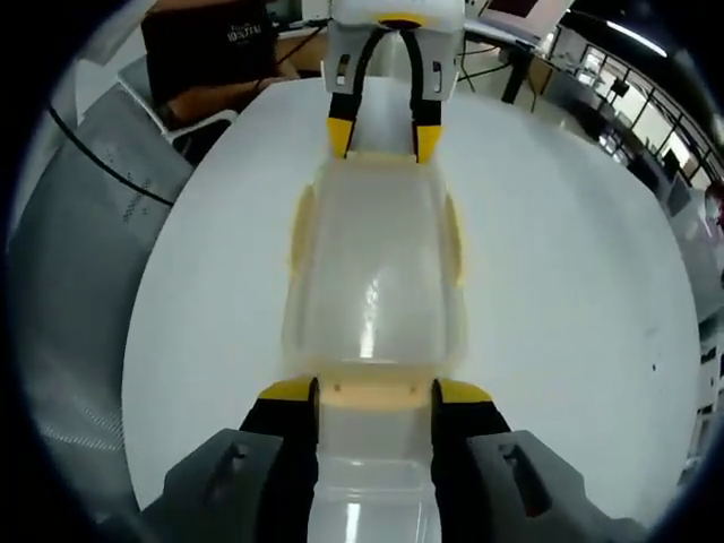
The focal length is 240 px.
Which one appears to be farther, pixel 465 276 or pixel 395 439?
pixel 465 276

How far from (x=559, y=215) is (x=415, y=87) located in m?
0.201

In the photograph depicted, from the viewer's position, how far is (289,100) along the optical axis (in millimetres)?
280

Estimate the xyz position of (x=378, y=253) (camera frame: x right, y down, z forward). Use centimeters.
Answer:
(0.5, -1.5, 16.4)

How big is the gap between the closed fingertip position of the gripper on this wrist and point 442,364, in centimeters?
3.4

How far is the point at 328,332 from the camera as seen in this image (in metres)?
0.142

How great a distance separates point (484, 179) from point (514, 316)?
0.463 ft

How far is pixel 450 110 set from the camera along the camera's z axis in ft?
0.908

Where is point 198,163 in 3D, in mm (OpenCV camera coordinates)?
(-218, -141, 219)

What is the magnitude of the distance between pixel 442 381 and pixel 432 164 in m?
0.196

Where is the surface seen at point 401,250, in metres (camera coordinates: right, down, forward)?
(0.021, -0.017, 0.166)

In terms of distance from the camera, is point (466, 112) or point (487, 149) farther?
point (466, 112)

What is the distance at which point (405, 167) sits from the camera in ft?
0.671

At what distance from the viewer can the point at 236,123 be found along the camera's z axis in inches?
10.01

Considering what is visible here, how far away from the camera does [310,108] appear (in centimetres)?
26.3

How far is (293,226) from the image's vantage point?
0.568 feet

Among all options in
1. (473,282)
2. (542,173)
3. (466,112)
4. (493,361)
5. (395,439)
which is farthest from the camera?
(466,112)

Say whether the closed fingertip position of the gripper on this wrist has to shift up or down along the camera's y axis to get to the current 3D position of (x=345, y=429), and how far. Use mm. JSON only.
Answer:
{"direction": "down", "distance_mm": 35}

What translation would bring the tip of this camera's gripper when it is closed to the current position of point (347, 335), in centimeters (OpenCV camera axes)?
(-2.5, -1.9, 1.3)

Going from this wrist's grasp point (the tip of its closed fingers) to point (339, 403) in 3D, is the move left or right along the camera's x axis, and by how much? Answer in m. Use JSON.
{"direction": "left", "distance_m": 0.029}

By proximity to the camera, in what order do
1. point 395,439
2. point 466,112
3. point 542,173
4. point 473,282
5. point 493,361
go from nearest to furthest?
1. point 395,439
2. point 493,361
3. point 473,282
4. point 542,173
5. point 466,112

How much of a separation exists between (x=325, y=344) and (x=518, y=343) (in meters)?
0.134

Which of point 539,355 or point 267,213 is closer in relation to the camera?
point 539,355

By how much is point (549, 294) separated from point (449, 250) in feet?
0.322

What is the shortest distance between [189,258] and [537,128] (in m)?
0.546

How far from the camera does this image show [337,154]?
0.630 ft

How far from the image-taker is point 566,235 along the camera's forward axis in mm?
189
